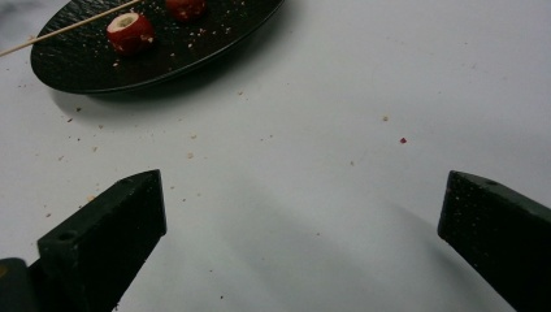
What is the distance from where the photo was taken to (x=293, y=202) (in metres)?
0.124

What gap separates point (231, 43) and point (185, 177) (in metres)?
0.082

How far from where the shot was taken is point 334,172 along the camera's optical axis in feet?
0.423

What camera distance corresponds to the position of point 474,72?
14.7 cm

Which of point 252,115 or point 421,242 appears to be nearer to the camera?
point 421,242

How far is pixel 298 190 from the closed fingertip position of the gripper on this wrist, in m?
0.017

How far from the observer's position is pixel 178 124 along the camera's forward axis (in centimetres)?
16.8

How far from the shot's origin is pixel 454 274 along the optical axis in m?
0.097

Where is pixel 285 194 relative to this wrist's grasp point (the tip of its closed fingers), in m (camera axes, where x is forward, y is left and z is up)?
(0.015, 0.004, -0.011)

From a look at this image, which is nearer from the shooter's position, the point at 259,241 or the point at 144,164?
the point at 259,241

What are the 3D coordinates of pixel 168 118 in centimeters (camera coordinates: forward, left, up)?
(17.3, 6.5, 2.2)

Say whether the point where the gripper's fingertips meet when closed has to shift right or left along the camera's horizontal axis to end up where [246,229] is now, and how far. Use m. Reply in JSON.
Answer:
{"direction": "left", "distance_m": 0.021}

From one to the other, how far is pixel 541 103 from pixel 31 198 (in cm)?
26.3

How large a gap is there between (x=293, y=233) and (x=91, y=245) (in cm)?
7.6

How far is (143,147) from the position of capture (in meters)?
0.162

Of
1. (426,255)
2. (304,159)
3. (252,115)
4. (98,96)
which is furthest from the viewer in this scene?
(98,96)

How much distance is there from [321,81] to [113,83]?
0.409 ft

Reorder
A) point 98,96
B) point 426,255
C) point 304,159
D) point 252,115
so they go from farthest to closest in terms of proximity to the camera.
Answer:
point 98,96 > point 252,115 > point 304,159 > point 426,255

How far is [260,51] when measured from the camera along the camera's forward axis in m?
0.195

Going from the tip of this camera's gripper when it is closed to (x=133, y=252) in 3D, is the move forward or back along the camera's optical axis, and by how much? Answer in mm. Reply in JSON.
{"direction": "back", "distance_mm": 43}

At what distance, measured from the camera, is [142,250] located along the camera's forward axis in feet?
0.242

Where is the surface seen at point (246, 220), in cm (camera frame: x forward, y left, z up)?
(12.4, 1.2, -2.8)

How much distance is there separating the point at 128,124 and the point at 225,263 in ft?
0.376

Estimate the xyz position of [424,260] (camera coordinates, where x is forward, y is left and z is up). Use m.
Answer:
(0.101, -0.054, -0.038)

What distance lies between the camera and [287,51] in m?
0.189

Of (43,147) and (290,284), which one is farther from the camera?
(43,147)

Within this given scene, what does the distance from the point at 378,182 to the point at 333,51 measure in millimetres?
98
